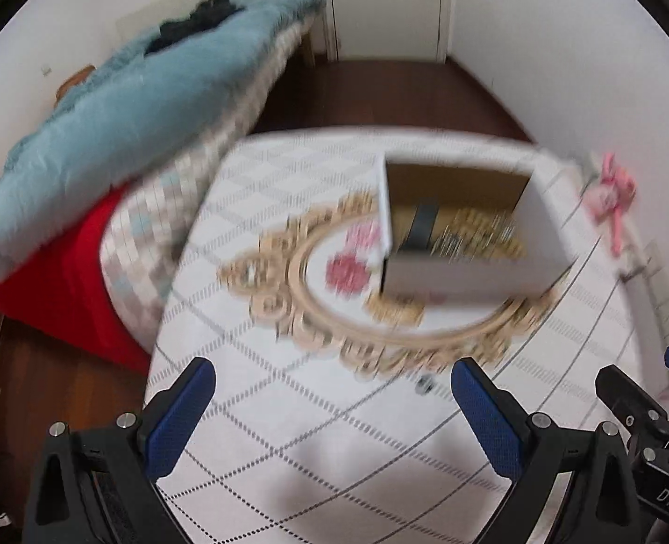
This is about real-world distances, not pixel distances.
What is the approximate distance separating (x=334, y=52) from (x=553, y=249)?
2.218m

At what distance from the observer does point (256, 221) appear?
1.062 ft

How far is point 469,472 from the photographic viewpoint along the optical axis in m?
0.173

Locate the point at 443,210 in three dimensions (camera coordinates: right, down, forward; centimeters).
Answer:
(12.5, -7.1, 30.8)

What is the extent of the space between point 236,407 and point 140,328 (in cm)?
19.6

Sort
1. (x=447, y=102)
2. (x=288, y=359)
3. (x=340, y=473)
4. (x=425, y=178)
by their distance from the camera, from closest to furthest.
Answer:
(x=340, y=473)
(x=288, y=359)
(x=425, y=178)
(x=447, y=102)

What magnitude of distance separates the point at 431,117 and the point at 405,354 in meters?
1.352

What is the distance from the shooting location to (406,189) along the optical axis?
0.292 meters

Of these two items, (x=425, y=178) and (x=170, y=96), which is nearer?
(x=425, y=178)

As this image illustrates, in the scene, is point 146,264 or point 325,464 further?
point 146,264

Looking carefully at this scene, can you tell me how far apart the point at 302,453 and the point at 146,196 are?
0.371 m

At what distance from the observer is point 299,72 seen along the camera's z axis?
5.382 feet

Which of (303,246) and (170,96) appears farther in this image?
(170,96)

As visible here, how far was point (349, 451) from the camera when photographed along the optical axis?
195mm

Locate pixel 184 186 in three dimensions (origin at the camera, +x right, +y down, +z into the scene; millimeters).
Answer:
(-224, -129, 374)

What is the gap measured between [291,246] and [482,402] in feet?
0.820

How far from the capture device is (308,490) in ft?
0.587

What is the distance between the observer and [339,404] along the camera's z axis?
216 millimetres

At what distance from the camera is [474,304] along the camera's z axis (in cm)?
25.0

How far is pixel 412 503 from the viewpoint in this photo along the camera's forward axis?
166 millimetres

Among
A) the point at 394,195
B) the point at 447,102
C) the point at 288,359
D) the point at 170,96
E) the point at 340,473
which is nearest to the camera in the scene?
the point at 340,473

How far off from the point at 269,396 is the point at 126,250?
255mm

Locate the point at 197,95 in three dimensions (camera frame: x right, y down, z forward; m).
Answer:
(-0.225, -0.294, 0.371)
